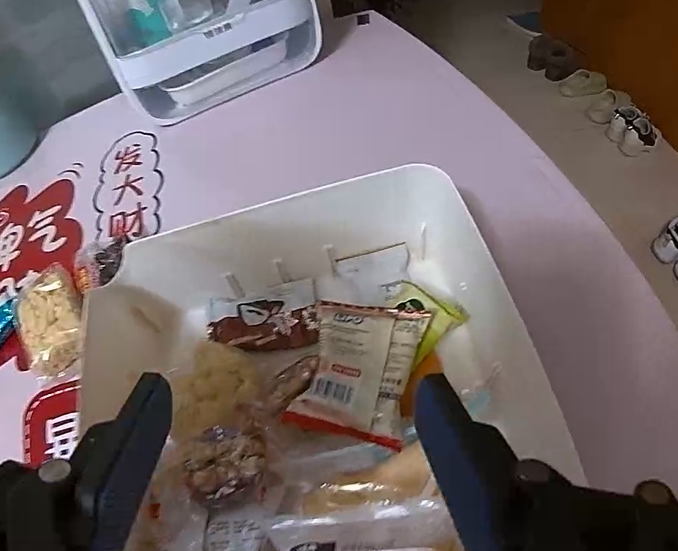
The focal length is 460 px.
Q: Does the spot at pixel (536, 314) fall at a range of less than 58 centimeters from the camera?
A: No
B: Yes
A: B
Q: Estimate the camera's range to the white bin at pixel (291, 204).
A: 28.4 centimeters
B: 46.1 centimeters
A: A
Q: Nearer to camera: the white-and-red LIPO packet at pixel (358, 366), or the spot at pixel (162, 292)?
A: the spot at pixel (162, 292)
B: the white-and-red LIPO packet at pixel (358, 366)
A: B
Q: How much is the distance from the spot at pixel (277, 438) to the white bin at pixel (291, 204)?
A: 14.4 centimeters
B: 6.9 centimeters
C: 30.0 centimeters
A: A
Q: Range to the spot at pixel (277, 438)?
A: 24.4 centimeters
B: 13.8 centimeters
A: A
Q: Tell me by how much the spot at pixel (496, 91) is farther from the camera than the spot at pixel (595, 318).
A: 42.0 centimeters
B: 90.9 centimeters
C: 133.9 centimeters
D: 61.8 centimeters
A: C
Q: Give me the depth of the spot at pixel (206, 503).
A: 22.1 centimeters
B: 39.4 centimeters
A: A
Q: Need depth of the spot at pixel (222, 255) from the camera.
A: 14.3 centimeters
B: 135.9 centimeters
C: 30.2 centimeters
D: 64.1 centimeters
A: C
